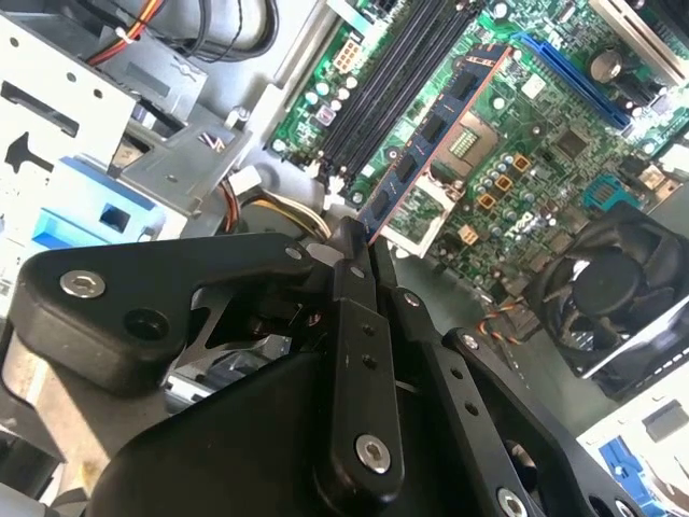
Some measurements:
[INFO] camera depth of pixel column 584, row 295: 0.271m
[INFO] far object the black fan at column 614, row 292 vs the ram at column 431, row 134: the black fan
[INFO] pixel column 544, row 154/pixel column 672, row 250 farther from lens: pixel column 544, row 154
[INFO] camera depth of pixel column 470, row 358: 0.107m
